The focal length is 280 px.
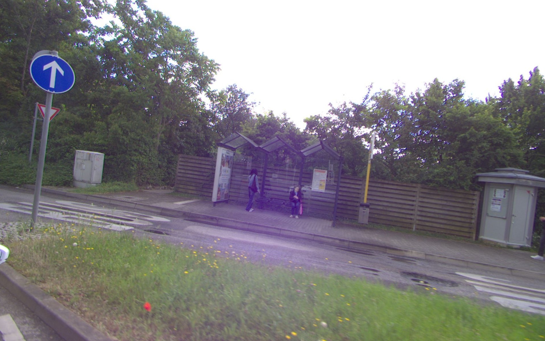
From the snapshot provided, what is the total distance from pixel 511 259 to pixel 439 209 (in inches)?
118

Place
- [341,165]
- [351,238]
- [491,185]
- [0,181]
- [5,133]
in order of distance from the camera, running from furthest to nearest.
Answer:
[5,133]
[0,181]
[491,185]
[341,165]
[351,238]

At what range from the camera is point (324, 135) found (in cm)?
1248

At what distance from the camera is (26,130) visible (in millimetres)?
16059

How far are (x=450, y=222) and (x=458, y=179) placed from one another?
2.54 m

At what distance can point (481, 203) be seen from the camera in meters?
11.2

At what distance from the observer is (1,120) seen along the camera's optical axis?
51.2ft

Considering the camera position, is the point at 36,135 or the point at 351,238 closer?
the point at 351,238

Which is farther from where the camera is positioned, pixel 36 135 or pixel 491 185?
pixel 36 135

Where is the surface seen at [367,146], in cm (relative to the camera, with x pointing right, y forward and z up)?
(413, 1231, 101)

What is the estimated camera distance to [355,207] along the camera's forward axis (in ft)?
37.8

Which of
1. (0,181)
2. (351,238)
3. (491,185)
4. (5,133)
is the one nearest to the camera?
(351,238)

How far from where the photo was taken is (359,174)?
11.5 m

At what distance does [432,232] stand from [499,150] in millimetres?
3849

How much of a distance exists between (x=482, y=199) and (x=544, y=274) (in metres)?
4.79

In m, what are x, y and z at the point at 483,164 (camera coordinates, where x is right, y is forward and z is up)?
(8.71, 11.62, 0.22)

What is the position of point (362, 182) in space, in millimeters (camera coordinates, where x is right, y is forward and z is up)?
(3660, 11442, -462)

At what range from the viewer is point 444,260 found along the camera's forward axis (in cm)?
739

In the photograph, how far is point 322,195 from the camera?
11.7 metres

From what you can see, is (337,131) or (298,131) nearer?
(337,131)

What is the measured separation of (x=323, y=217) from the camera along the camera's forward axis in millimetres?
11553

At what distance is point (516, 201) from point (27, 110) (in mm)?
21578

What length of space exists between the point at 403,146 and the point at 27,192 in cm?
1495
